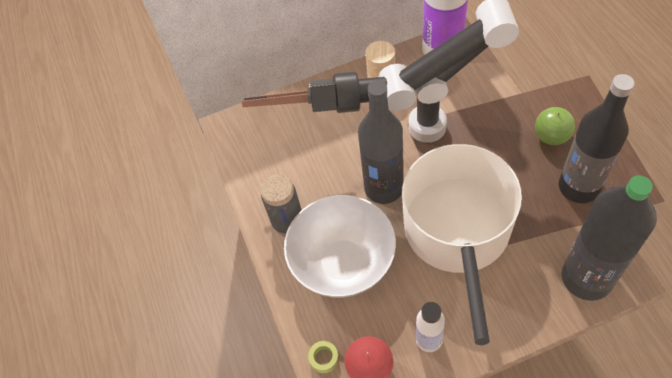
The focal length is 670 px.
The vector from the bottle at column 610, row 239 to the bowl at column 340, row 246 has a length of 0.47 m.
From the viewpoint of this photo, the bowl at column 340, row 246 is 1.23 m away.
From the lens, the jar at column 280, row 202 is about 1.16 m away.
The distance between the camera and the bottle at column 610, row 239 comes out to 0.96 m.
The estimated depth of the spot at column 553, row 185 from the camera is 1.26 m.
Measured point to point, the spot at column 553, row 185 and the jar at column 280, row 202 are 0.52 m apart.
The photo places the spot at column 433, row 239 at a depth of 1.10 m.
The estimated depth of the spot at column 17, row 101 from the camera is 2.39 m.
